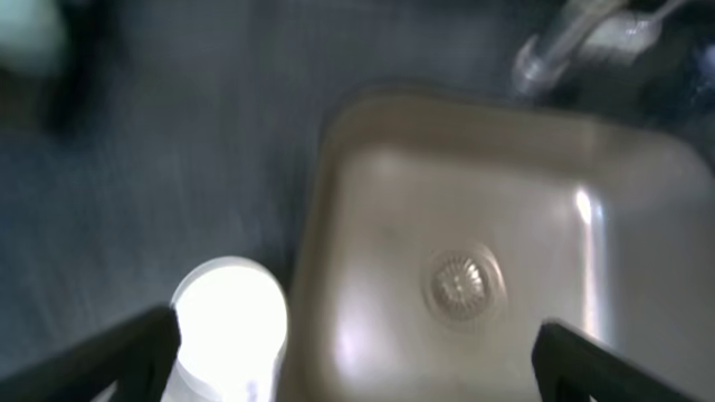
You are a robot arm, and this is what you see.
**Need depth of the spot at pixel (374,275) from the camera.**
about 39.2 centimeters

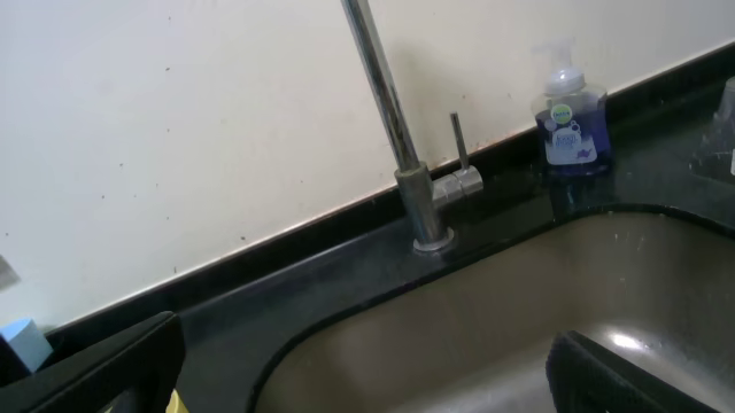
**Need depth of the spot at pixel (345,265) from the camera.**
about 39.9 centimeters

